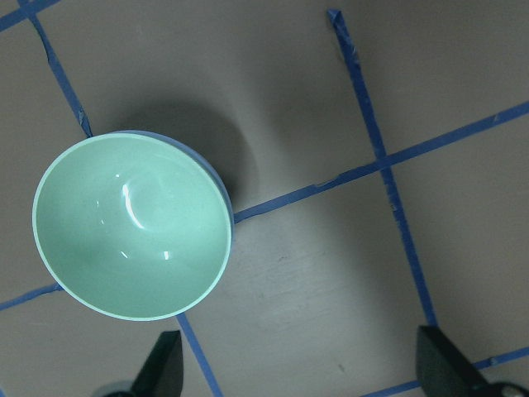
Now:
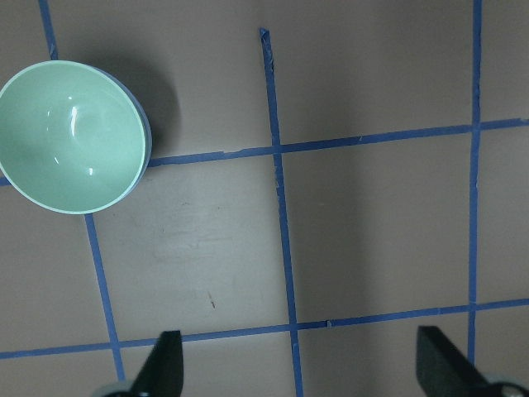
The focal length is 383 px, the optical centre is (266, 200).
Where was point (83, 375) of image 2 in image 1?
out of view
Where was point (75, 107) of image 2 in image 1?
[126, 184]
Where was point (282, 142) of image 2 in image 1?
[388, 152]
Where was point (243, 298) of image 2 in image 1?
[378, 354]
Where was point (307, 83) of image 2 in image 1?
[405, 67]
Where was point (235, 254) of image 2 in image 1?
[356, 304]
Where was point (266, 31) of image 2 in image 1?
[338, 12]
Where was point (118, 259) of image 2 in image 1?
[218, 339]
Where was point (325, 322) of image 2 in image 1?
[487, 360]
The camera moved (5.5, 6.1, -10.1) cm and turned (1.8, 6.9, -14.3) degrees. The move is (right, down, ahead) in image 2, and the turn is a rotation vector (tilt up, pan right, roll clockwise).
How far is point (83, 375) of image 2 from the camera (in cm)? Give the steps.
Same point in image 1: out of view, so can't triangulate
Depth ≈ 52.4 cm
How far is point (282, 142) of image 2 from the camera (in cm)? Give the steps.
Same point in image 1: (388, 152)
Lens distortion: small
Corrected for the turn = (388, 152) rotated by (-1.8, -6.9, 14.3) degrees = (345, 190)
Shift in x = 345 − 282 = 63 px
Pixels from centre = 345 − 266 = 79 px
Depth = (focal length × move right − pixels from centre × move ahead) ÷ shift = (383 × 5.5 − 79 × (-10.1)) ÷ 63 = (2106.5 − (-797.9)) ÷ 63 = 2904.4 ÷ 63 = 46.1 cm
